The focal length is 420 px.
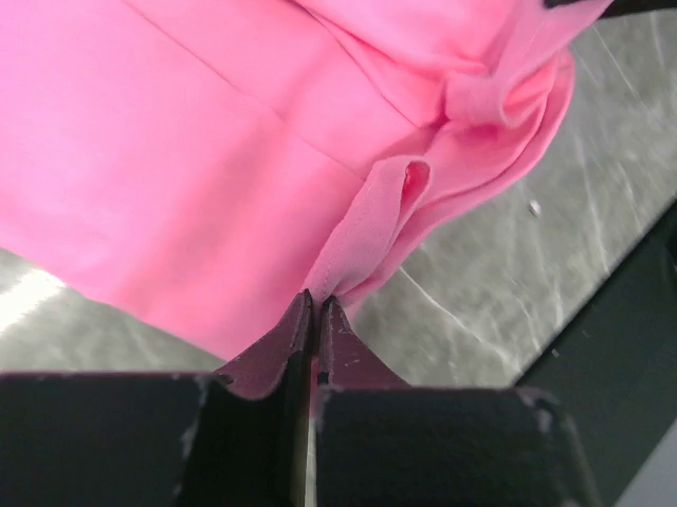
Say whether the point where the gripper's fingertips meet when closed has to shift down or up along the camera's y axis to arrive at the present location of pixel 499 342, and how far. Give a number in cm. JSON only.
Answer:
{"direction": "down", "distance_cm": 3.5}

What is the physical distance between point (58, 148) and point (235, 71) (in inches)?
3.34

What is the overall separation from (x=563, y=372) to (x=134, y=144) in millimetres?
277

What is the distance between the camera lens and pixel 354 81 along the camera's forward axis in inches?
8.05

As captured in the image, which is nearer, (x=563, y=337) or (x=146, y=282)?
(x=146, y=282)

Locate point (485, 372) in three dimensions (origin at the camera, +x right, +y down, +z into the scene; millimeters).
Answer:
(88, 69, 246)

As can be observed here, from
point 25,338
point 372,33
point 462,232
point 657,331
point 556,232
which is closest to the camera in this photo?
point 25,338

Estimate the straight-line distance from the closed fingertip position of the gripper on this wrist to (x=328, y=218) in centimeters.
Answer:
7.2

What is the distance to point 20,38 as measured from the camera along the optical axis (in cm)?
17.0

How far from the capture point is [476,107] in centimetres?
18.5

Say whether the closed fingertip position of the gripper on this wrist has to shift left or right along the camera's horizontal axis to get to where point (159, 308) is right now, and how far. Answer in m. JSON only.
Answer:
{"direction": "left", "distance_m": 0.076}

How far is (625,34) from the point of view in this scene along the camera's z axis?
0.902ft

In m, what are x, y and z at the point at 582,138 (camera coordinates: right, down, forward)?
(0.159, -0.076, 0.265)

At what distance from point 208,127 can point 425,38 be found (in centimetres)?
11.4

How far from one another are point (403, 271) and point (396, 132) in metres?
0.07

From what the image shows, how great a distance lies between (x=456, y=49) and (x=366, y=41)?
45 mm

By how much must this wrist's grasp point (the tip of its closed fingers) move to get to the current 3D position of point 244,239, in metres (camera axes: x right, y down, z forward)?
(-0.039, -0.026, 0.051)

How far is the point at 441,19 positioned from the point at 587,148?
13.7 centimetres

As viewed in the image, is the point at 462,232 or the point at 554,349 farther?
the point at 554,349

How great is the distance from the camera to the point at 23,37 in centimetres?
17.1

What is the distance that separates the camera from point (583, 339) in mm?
267

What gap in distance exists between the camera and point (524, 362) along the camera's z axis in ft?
0.84

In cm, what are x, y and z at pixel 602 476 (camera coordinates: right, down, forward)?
(17.7, 14.7, 27.2)

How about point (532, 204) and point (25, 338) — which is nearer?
point (25, 338)

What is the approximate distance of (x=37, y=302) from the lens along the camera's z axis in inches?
6.87

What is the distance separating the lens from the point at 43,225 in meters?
0.17

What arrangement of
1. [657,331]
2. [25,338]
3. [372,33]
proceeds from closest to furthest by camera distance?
[25,338]
[372,33]
[657,331]
